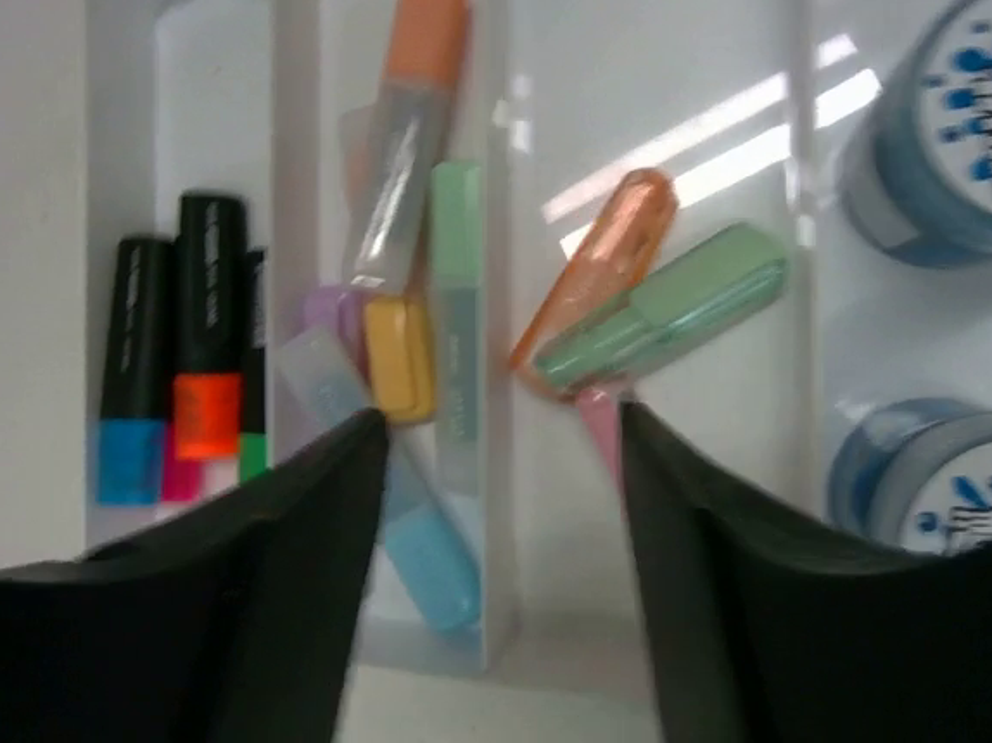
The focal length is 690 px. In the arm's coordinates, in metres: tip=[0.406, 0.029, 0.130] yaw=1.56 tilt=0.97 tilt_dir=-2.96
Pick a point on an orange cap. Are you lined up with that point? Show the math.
Orange cap: pixel (432, 4)
Going straight down, the gripper lands at: (585, 406)
Offset right in the image ~ -0.050 m
Offset up in the image ~ 0.144 m
Image right, in the arm's axes = (cos(yaw), sin(yaw)) = (cos(1.56), sin(1.56)) = (0.011, 1.000)
Image up, in the arm's axes = (-sin(yaw), cos(yaw)) = (-1.000, 0.011)
Move = offset right * image right + offset up * image up = -0.050 * (0.011, 1.000) + 0.144 * (-1.000, 0.011) = (-0.145, -0.048) m
Target = tip + move = (0.406, 0.029) + (-0.145, -0.048) = (0.261, -0.019) m
Length of the move = sqrt((-0.145)**2 + (-0.048)**2) = 0.153 m
Lined up (within 0.02 m)? 0.153 >= 0.02, so no
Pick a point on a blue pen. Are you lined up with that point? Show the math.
Blue pen: pixel (429, 553)
Going straight down, the gripper lands at: (585, 406)
Offset right in the image ~ -0.054 m
Offset up in the image ~ -0.052 m
Image right, in the arm's axes = (cos(yaw), sin(yaw)) = (cos(1.56), sin(1.56)) = (0.011, 1.000)
Image up, in the arm's axes = (-sin(yaw), cos(yaw)) = (-1.000, 0.011)
Move = offset right * image right + offset up * image up = -0.054 * (0.011, 1.000) + (-0.052) * (-1.000, 0.011) = (0.051, -0.055) m
Target = tip + move = (0.406, 0.029) + (0.051, -0.055) = (0.457, -0.026) m
Length of the move = sqrt(0.051**2 + (-0.055)**2) = 0.075 m
Lined up (within 0.02 m)? 0.075 >= 0.02, so no
